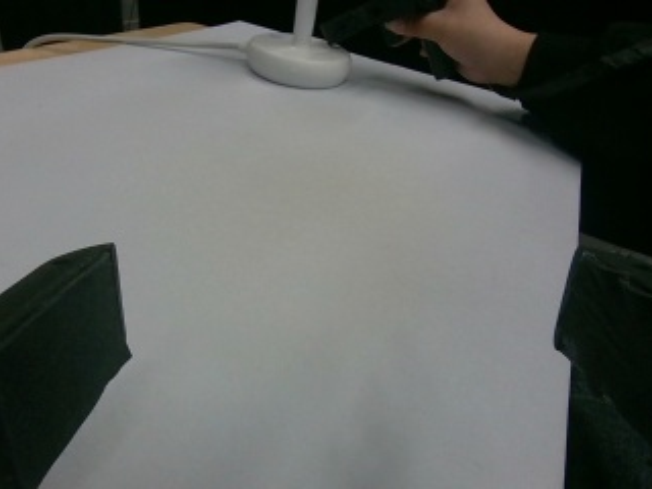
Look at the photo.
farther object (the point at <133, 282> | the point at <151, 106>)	The point at <151, 106>.
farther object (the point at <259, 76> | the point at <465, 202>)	The point at <259, 76>.
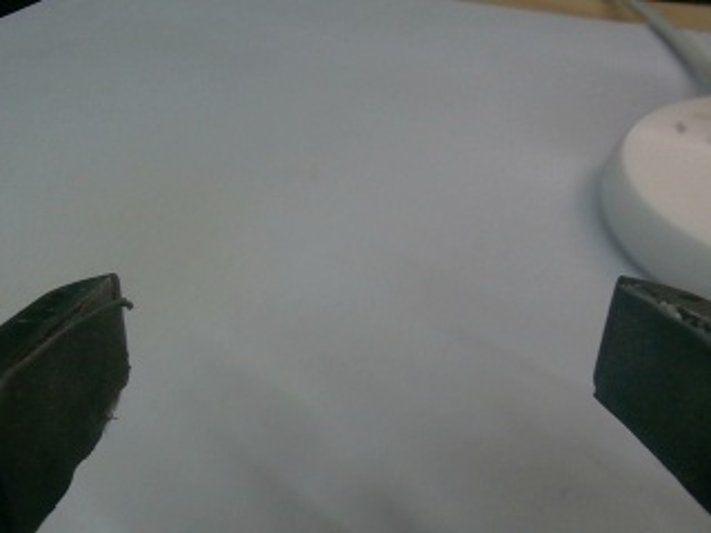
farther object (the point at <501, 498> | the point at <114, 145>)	The point at <114, 145>.
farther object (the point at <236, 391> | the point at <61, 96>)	The point at <61, 96>.
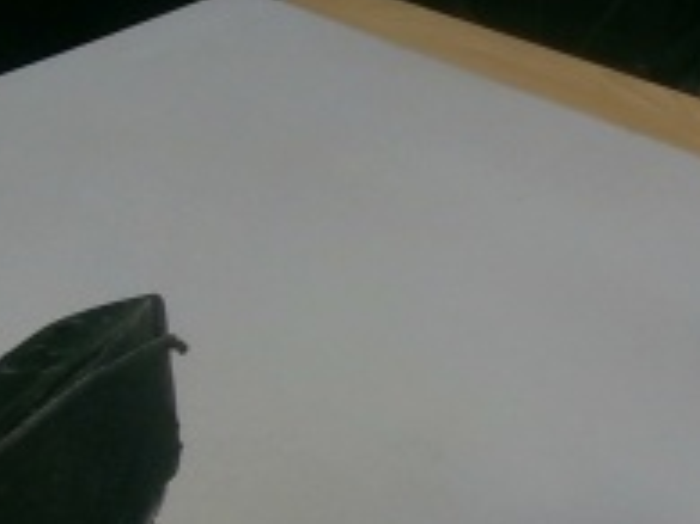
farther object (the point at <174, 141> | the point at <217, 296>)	The point at <174, 141>.
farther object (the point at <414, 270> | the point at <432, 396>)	The point at <414, 270>.
